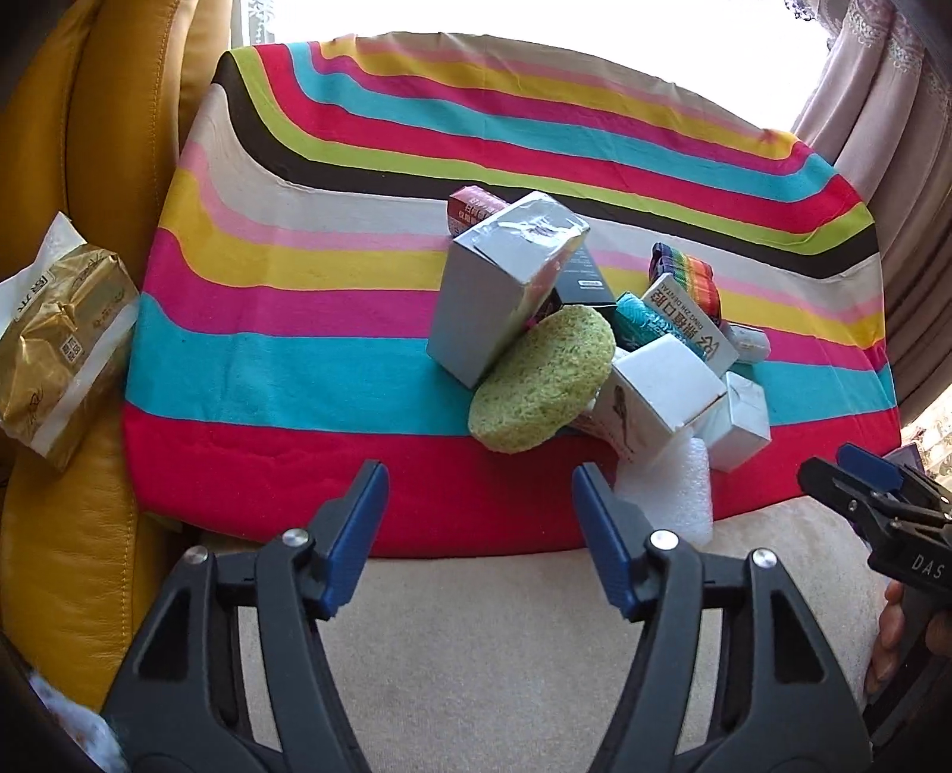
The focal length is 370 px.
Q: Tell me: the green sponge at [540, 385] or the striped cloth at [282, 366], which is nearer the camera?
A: The green sponge, it seems.
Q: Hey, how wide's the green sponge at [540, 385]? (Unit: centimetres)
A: Maybe 7.2 centimetres.
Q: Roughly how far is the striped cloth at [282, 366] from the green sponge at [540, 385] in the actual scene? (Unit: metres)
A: It comes to 0.151 metres.
